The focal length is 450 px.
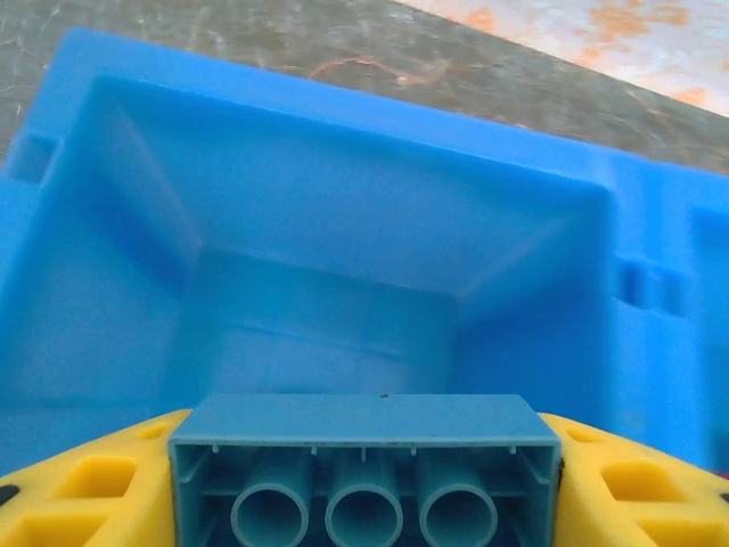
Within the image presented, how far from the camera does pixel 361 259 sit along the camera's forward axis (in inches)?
7.57

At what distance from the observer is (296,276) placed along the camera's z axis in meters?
0.20

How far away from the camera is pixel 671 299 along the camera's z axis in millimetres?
114

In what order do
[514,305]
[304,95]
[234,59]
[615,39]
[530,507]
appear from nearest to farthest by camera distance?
[530,507], [304,95], [514,305], [234,59], [615,39]

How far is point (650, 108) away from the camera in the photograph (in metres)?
0.27

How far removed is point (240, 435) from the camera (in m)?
0.07

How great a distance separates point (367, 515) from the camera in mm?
76

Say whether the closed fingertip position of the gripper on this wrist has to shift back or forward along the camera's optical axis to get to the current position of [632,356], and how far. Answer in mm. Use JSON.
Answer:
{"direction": "forward", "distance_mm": 18}

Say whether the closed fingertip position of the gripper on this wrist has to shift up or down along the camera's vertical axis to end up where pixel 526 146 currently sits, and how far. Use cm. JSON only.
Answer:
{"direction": "up", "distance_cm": 7.0}

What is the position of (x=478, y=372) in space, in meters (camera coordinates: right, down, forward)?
(0.050, 0.041, 0.188)

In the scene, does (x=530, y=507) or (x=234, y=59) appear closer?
(x=530, y=507)

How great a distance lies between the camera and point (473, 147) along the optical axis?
4.72 inches

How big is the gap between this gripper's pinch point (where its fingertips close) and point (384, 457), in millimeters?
17

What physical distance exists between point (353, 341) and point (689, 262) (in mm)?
129

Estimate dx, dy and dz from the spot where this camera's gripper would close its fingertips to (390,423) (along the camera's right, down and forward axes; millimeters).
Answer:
(4, -10, -18)

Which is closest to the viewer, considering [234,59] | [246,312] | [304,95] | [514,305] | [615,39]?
[304,95]

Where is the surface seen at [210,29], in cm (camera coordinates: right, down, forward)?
(-8.3, -13.7, 24.8)

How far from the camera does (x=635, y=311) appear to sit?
0.378ft

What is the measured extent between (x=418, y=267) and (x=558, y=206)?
2.71 inches

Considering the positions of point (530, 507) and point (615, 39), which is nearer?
point (530, 507)

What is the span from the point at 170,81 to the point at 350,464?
103 millimetres

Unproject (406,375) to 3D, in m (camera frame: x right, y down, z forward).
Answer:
(0.021, 0.046, 0.203)

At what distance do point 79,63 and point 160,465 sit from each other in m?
0.10

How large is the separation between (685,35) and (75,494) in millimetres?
337

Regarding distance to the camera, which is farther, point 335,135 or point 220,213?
point 220,213

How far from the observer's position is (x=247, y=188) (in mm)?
156

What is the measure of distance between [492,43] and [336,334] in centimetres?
20.4
